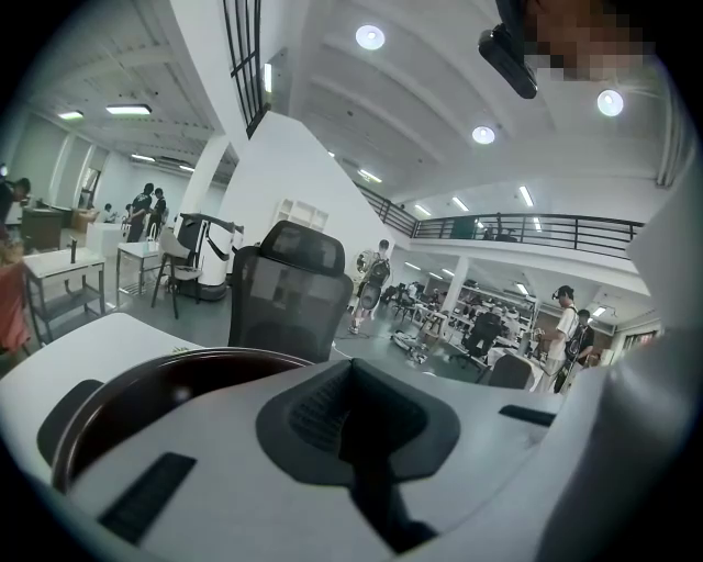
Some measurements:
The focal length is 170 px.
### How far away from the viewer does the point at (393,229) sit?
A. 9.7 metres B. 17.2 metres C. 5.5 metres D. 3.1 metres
C

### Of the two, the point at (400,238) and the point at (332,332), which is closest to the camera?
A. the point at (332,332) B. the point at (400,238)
A

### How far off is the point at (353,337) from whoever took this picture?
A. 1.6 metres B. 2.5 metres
B

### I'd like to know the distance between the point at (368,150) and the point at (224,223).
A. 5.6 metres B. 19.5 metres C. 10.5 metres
A

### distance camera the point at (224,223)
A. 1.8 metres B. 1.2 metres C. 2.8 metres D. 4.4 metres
A

